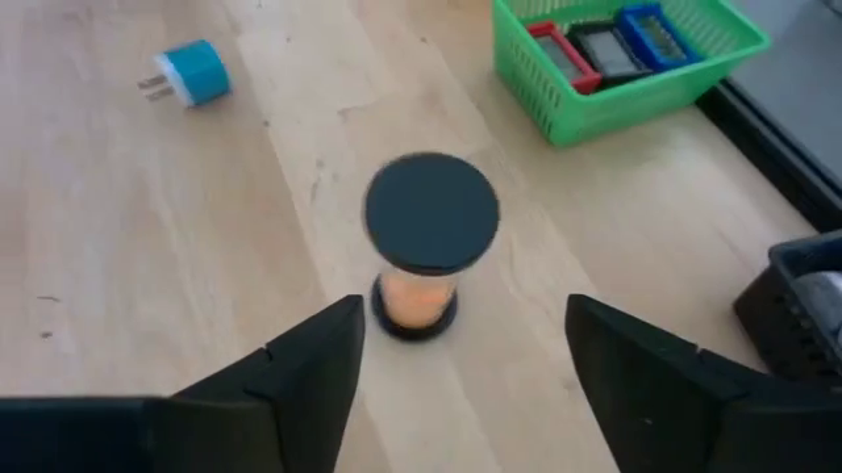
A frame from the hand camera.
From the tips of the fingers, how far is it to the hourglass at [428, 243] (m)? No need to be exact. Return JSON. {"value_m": 0.04}
